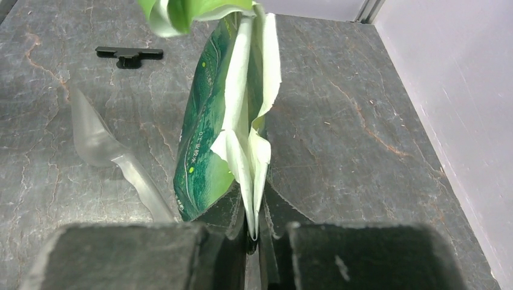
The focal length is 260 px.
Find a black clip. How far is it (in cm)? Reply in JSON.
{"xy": [130, 55], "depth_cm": 40.6}
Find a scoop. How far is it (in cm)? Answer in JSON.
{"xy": [100, 150], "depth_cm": 29.1}
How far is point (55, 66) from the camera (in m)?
0.39
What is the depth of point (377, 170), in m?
0.39
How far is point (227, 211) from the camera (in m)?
0.09
